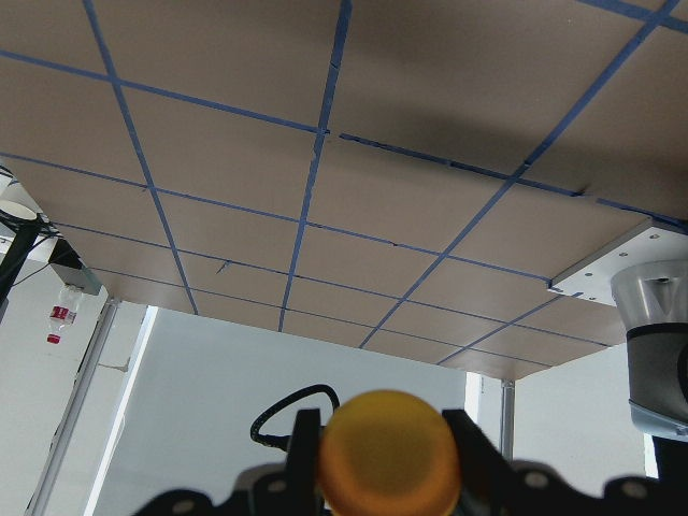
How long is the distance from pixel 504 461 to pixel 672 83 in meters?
0.462

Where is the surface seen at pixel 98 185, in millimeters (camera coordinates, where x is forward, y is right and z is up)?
(812, -403, 118)

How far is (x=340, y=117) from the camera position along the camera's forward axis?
562mm

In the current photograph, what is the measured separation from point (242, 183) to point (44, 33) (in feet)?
0.967

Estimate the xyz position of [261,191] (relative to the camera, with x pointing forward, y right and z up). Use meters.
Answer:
(0.743, -0.125, 0.098)

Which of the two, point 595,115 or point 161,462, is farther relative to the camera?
point 161,462

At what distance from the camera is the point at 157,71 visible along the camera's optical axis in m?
0.544

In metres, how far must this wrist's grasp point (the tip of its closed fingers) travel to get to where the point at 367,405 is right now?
0.025

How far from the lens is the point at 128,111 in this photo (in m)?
0.617

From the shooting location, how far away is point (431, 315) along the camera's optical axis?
1.121m

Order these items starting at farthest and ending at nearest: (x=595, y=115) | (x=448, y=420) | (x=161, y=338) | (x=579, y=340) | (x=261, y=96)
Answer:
(x=161, y=338), (x=579, y=340), (x=261, y=96), (x=595, y=115), (x=448, y=420)

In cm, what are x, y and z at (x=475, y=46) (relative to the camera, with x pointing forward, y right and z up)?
(44.6, 11.6, 18.9)

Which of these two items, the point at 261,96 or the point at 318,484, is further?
the point at 261,96

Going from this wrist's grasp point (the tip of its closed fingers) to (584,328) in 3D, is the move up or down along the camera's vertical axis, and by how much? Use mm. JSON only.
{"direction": "down", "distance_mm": 88}

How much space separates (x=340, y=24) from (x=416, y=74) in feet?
0.293

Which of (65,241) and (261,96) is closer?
(261,96)

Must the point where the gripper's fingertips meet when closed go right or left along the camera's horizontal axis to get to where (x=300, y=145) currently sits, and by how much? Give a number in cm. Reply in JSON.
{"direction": "left", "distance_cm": 6.9}

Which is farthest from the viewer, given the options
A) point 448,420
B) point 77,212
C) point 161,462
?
point 161,462

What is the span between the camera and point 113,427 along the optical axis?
2.155 meters

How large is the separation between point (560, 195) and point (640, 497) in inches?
22.89

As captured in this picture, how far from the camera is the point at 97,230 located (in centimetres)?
98.7

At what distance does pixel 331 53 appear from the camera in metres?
0.480

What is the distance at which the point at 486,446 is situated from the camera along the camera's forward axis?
130 mm

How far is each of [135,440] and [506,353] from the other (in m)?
1.649

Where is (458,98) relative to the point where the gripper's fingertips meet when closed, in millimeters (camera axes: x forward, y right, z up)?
(347, 102, 220)

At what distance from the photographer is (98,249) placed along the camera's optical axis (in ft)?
3.578

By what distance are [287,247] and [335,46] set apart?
48.6 centimetres
